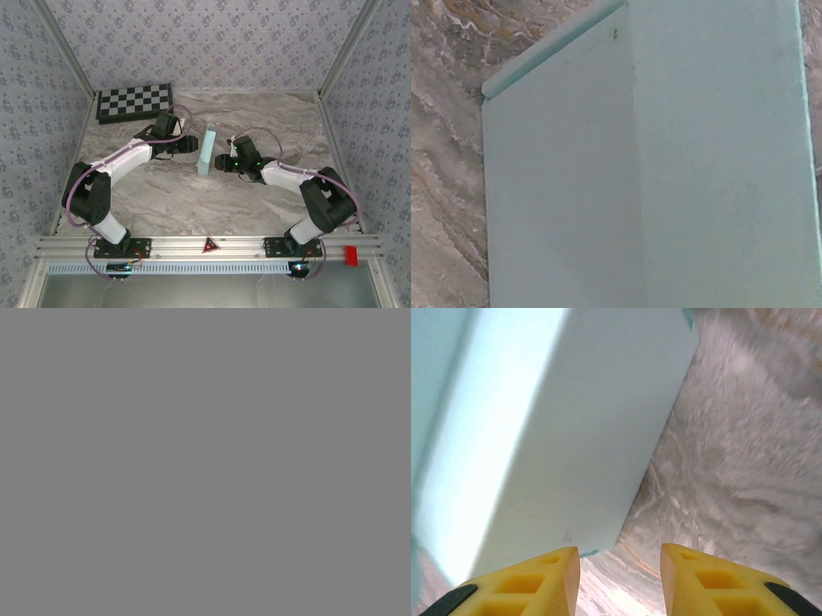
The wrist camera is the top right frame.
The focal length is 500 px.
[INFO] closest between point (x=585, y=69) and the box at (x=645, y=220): box at (x=645, y=220)
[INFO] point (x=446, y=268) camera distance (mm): 192
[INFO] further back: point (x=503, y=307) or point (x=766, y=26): point (x=503, y=307)
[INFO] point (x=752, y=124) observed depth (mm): 107
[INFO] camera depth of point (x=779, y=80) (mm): 104
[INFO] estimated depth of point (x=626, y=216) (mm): 134
